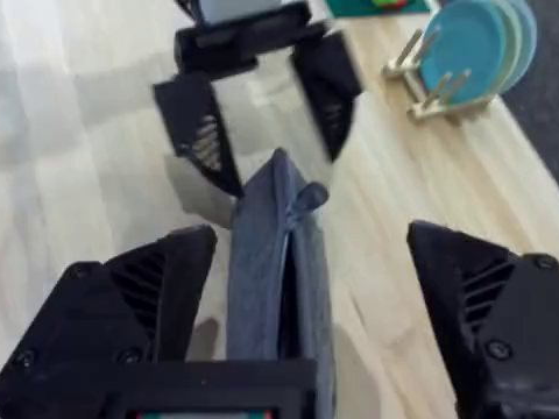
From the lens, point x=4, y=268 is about 34.6 centimeters away.
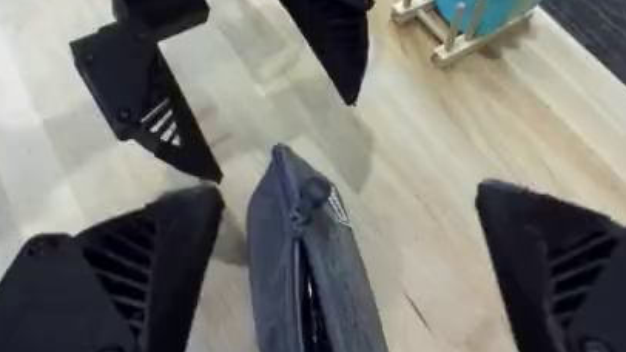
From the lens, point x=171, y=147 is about 31.8 centimeters away.
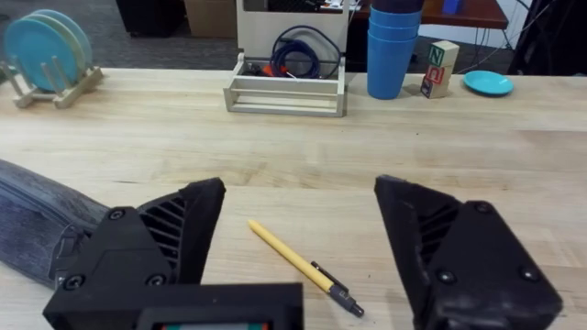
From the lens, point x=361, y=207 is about 37.7 centimeters away.
